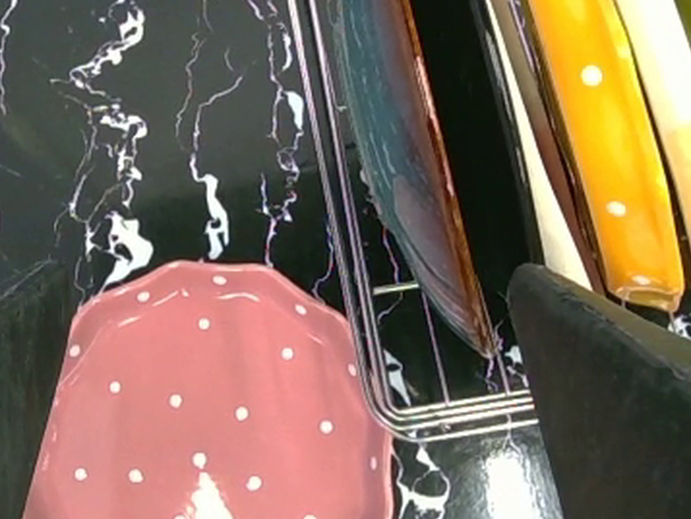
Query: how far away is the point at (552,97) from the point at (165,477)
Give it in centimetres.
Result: A straight line from the point at (165,477) to the point at (552,97) would be 26.8 centimetres long.
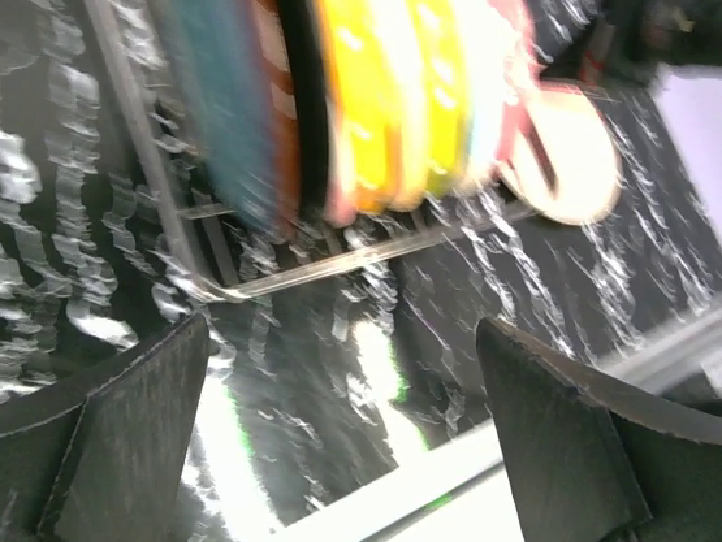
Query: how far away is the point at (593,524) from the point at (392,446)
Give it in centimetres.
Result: A straight line from the point at (392,446) to the point at (593,524) would be 34.7 centimetres long.
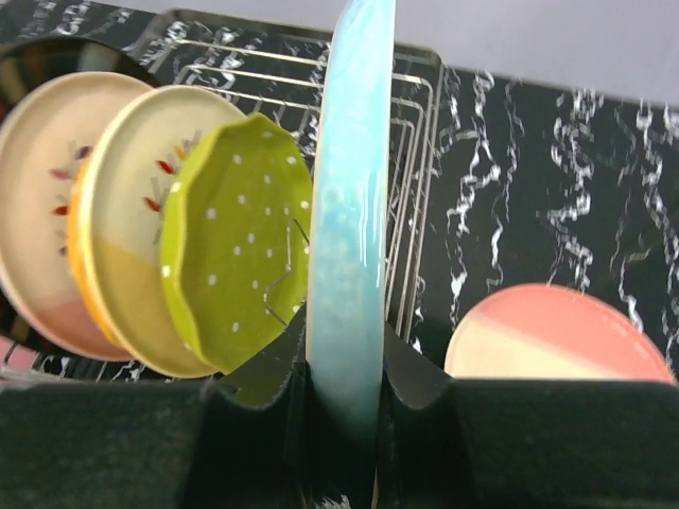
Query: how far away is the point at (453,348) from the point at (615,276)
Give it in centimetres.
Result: A straight line from the point at (615,276) to the point at (453,348) would be 20.5 centimetres long.
